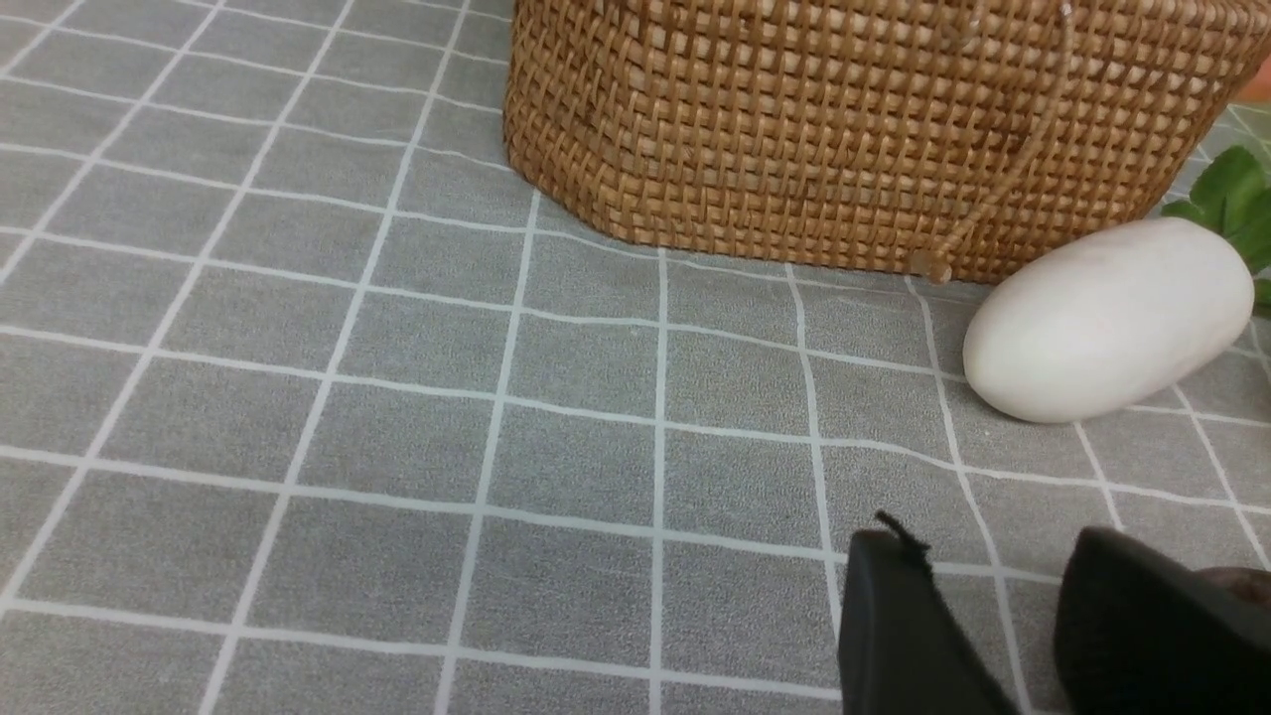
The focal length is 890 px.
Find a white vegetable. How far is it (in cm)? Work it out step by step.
Position in the image: (1109, 319)
Endpoints: (1067, 244), (1144, 398)
Size in the image = √((1144 − 1067)² + (398 − 244)²) = 172 px
Physical size ≈ 5.6 cm
Depth = focal length × physical size ÷ size in the image = 890 × 5.6 ÷ 172 = 29.0 cm
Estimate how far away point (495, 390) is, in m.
0.266
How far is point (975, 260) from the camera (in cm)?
34.4
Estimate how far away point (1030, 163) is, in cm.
31.4
